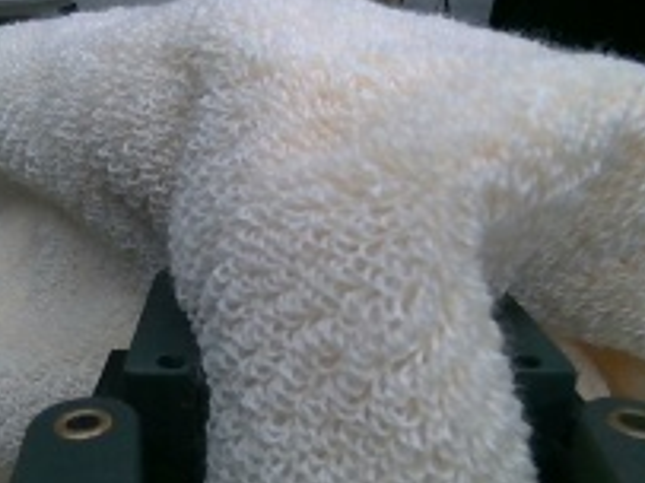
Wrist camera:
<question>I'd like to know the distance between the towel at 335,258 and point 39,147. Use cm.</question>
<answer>6</answer>
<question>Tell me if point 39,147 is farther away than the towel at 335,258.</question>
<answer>yep</answer>
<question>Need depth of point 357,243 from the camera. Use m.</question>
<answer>0.08</answer>
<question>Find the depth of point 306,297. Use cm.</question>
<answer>8</answer>
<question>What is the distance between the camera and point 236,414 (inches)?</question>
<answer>3</answer>
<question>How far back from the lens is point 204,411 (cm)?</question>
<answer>8</answer>
